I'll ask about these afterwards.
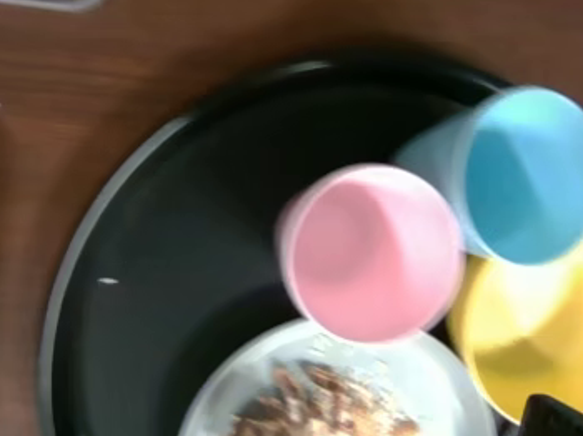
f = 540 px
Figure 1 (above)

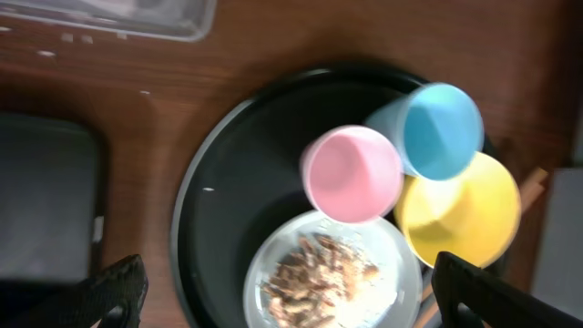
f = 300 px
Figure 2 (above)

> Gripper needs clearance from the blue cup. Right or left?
left
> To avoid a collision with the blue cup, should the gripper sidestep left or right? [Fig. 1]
left
